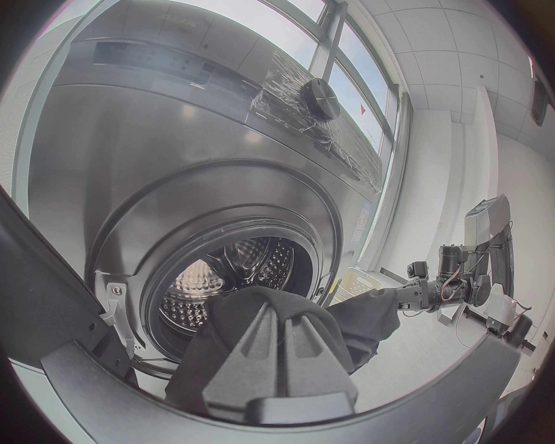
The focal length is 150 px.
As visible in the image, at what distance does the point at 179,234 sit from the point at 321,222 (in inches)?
8.31

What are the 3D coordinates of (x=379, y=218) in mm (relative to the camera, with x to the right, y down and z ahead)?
(1435, -59, 1852)

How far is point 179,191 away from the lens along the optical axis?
0.388 feet

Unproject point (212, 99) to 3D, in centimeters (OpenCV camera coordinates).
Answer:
(-5.5, -10.4, 9.8)

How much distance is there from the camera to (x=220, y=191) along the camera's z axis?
0.14 m

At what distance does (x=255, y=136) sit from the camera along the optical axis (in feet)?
0.44

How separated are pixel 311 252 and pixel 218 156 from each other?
208 millimetres

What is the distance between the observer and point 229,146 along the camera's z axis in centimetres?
12.4

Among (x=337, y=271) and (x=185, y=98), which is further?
(x=337, y=271)

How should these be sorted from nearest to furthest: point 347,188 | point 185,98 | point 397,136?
point 185,98 < point 347,188 < point 397,136

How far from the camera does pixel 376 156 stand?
1.008 ft

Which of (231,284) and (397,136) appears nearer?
(231,284)

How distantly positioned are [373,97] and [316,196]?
6.298ft

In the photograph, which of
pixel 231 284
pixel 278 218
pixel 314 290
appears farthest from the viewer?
pixel 231 284

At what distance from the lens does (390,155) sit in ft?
5.59

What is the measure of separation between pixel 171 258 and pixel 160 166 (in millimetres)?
88

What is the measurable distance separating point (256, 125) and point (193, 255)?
144mm

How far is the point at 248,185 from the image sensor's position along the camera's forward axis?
6.20 inches

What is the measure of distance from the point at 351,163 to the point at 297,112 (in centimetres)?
13.7

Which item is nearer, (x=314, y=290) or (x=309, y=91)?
(x=309, y=91)

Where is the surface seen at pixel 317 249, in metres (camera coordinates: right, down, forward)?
(0.074, 0.050, 0.269)

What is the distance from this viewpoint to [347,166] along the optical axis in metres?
0.23

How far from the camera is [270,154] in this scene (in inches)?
5.95
